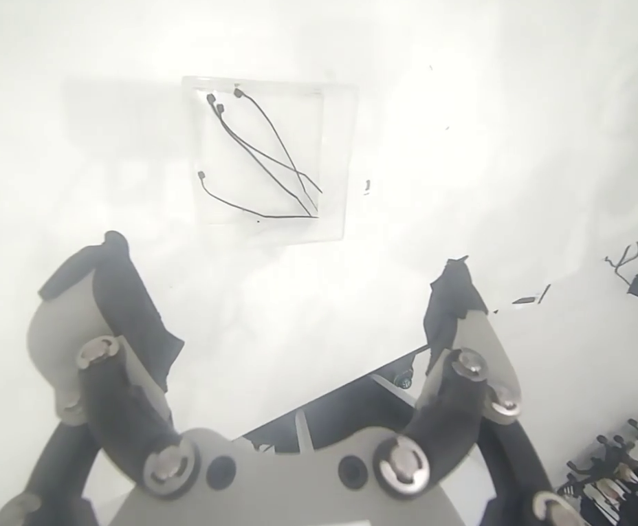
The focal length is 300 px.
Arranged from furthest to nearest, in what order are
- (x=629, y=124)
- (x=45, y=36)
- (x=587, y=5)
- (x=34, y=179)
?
(x=629, y=124) > (x=587, y=5) > (x=34, y=179) > (x=45, y=36)

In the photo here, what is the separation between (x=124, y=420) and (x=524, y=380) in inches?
90.67

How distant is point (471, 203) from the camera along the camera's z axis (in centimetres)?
29.2

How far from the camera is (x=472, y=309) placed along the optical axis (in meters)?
0.105

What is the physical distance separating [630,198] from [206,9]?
0.466 metres

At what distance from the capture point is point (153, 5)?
151mm

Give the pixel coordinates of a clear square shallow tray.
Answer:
[339,162]

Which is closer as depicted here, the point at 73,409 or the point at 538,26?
the point at 73,409

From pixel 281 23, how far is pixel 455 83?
13.7cm

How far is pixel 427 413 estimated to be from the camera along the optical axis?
0.248ft

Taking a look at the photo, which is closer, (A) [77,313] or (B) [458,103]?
(A) [77,313]

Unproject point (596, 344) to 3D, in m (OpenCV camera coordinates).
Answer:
(1.656, 0.488, 2.014)

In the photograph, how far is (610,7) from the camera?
0.255 metres

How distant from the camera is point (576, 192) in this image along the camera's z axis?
0.337 metres

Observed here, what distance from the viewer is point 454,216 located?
291 mm

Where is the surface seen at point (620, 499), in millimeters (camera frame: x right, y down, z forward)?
(2441, 1933, 2783)

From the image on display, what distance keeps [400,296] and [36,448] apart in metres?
0.340

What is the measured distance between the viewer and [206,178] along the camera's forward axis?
19.7 cm
